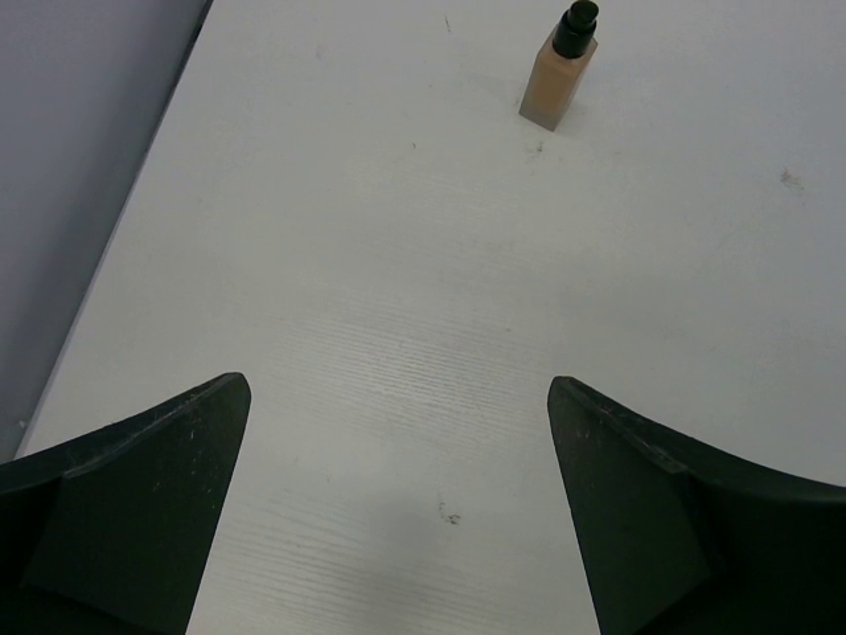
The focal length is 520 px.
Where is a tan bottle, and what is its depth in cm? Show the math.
Location: (562, 60)
Edge pixels: (539, 51), (583, 72)
Apparent size = √((583 - 539)² + (72 - 51)²) = 49 px
True size ≈ 3.2 cm
Depth = focal length · true size / apparent size = 520 · 3.2 / 49 = 34.0 cm
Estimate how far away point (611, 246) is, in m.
0.373
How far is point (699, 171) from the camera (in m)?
0.387
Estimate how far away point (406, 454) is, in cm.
33.8
